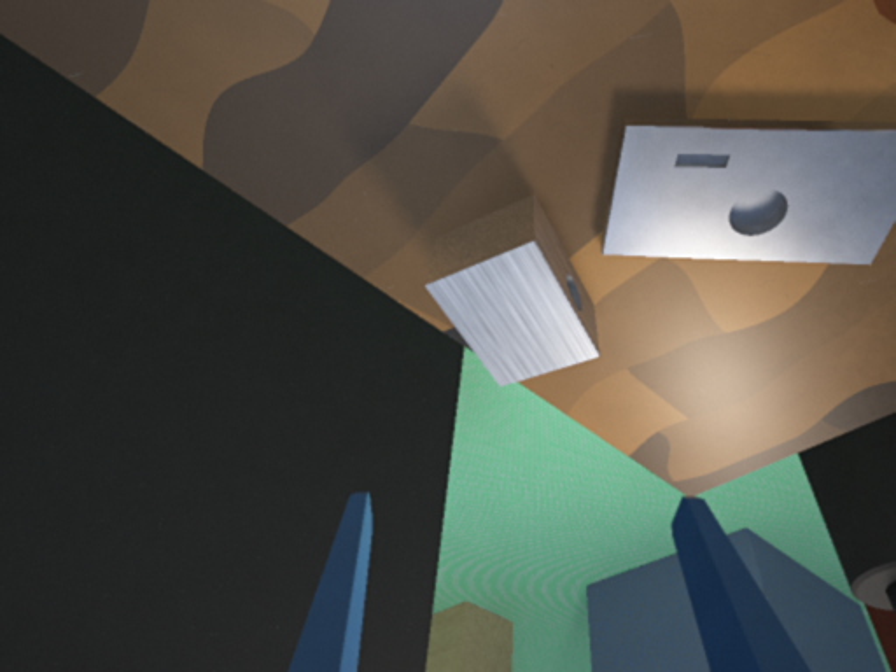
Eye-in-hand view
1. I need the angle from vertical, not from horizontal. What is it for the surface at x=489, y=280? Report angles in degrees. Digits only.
90
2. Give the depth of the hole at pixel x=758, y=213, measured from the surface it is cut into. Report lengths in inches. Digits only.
0.3
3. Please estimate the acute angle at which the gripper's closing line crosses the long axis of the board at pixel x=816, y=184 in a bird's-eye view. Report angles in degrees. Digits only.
2
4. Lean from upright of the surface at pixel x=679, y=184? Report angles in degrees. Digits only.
90
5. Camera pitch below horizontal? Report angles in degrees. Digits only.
46
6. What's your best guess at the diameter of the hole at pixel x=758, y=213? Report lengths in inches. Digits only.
1.0
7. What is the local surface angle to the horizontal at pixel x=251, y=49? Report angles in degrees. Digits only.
0
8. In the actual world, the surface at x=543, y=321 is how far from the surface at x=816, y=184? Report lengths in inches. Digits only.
5.3
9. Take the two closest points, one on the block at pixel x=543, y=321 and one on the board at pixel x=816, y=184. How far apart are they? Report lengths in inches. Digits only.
0.7
